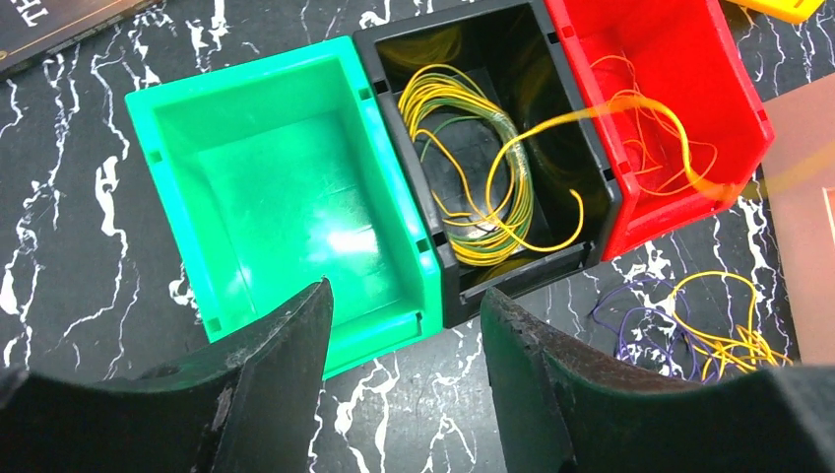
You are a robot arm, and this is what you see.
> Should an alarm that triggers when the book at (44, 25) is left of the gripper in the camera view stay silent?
no
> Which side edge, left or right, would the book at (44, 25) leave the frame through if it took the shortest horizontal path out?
left
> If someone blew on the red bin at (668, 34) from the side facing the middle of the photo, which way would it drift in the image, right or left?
right
